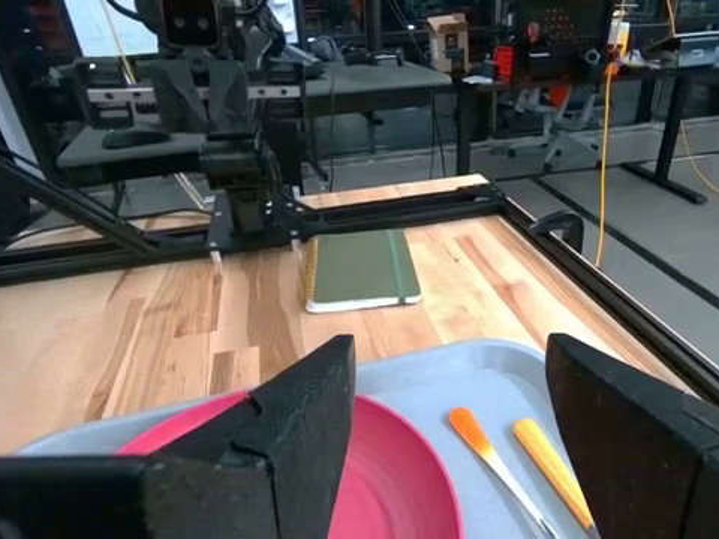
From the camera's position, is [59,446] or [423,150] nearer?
[59,446]

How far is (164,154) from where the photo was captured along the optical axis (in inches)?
36.60

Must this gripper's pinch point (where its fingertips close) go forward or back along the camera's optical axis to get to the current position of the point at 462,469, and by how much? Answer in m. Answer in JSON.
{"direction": "forward", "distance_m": 0.240}

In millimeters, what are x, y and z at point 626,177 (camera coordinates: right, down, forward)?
(1767, -610, 3042)

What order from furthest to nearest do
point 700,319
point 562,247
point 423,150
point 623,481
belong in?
point 423,150 > point 700,319 > point 562,247 > point 623,481

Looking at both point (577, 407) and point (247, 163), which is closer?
point (577, 407)

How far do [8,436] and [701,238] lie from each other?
2.751 metres

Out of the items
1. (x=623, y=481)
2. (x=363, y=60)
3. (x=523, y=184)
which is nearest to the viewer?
(x=623, y=481)

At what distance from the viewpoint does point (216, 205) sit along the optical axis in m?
0.771

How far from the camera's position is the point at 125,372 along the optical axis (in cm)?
48.2

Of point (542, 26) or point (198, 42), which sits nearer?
point (198, 42)

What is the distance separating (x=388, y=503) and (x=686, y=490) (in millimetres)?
294

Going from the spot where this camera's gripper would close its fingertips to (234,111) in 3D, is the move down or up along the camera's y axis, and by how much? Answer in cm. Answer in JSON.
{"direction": "up", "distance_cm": 15.5}

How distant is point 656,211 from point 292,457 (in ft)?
9.957

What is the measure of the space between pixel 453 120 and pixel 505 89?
4.353 ft

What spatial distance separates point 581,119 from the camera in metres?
3.099

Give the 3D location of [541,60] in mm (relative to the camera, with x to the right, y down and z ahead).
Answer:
(781, -897, 2010)

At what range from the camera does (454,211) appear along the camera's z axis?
2.359ft

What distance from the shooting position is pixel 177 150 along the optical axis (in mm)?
933

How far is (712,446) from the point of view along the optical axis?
0.183ft

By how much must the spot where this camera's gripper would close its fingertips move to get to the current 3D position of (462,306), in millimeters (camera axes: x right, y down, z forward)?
(92, 22, 421)

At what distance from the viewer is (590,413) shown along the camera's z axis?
81mm

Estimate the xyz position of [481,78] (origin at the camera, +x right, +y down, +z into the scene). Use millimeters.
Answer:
(557, -868, 2162)

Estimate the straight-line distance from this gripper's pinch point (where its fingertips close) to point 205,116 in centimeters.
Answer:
35.7

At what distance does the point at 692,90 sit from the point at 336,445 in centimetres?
484.3

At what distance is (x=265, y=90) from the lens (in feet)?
1.518

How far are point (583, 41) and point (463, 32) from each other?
23.41 inches
